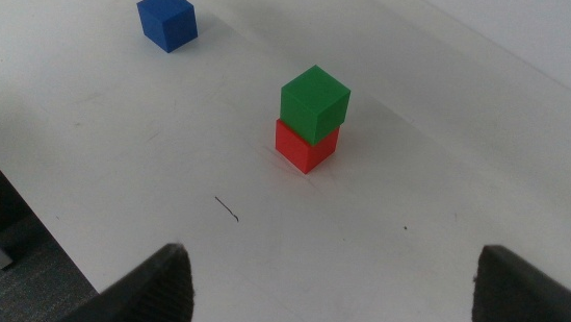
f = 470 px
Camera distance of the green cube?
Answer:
45.6 cm
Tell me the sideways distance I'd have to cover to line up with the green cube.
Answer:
0.3 cm to the left
